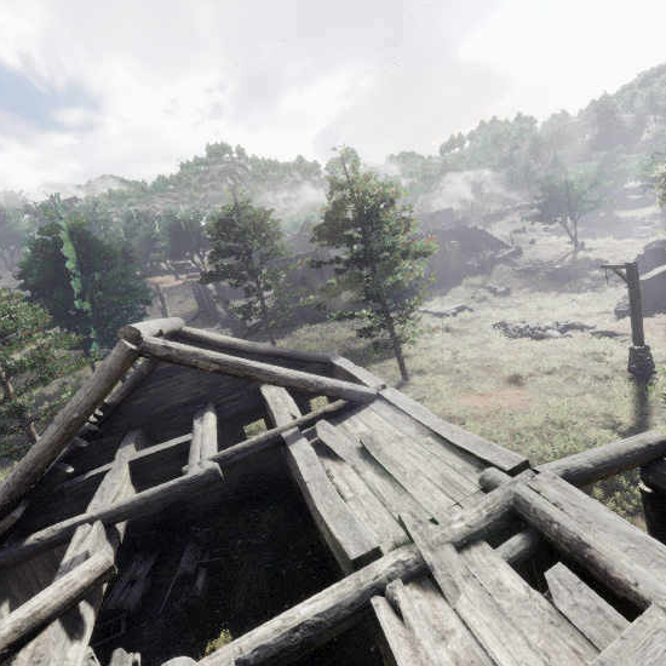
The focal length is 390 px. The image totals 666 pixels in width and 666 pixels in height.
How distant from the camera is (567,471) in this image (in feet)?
16.6

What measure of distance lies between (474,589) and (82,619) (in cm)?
561

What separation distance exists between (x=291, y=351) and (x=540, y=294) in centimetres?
2966

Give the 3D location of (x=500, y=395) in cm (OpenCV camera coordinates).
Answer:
(746, 278, 1673)

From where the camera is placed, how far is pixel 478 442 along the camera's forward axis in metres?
6.18

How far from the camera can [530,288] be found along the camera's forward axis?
3549cm

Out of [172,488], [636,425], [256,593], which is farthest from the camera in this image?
[636,425]

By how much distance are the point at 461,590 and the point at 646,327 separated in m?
23.7

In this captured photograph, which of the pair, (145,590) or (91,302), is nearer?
(145,590)

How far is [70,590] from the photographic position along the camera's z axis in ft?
17.9

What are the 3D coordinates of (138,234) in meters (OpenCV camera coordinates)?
(-35.72, -18.18, 74.23)

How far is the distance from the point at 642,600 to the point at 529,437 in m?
10.4

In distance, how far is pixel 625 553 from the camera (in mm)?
3707

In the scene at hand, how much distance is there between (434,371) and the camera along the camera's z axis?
2045cm

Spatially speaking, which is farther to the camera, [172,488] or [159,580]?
[159,580]

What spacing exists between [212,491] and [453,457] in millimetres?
9807

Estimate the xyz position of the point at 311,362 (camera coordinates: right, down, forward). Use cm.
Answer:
(-70, 104, 1345)

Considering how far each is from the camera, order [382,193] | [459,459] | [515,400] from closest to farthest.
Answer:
[459,459] < [515,400] < [382,193]

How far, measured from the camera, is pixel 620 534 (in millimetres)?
3904

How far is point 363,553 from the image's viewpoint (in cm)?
472

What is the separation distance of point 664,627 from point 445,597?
1894 millimetres

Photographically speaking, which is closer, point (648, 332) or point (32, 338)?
point (32, 338)

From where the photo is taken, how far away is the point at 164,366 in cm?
1230
